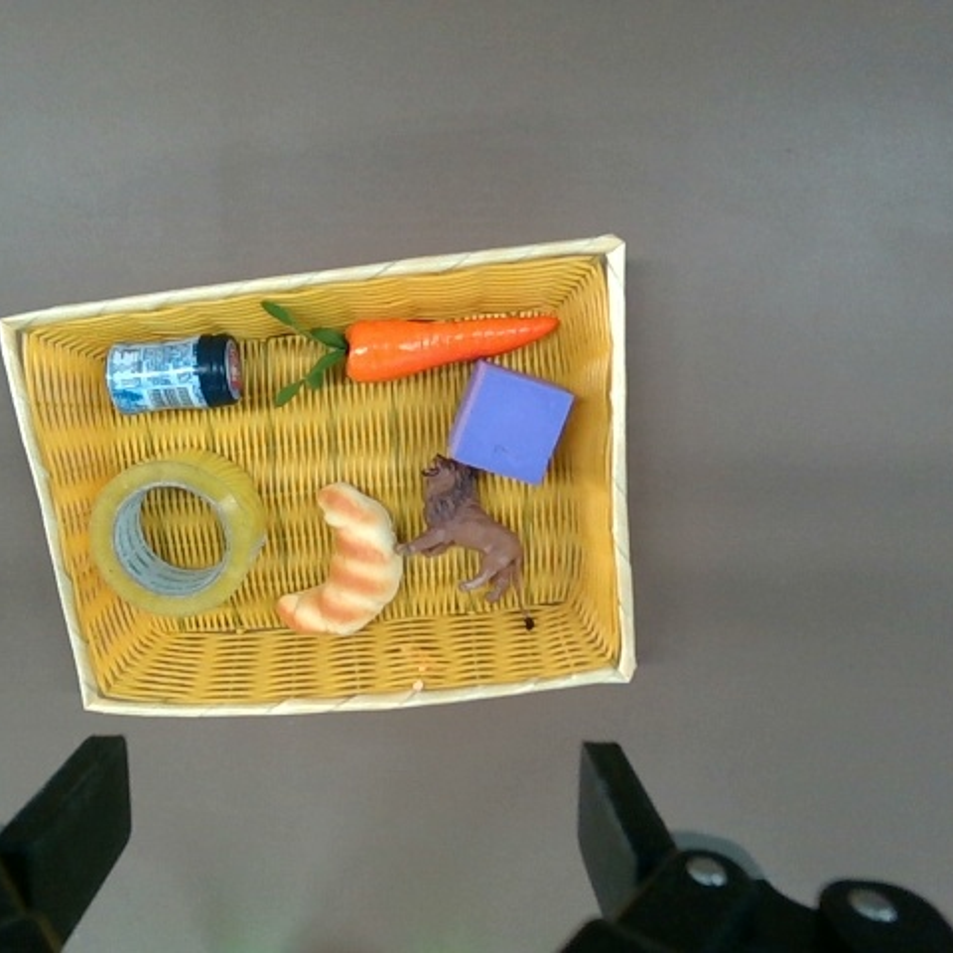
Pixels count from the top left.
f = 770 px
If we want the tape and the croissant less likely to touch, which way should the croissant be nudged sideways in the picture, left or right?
right
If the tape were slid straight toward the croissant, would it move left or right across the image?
right
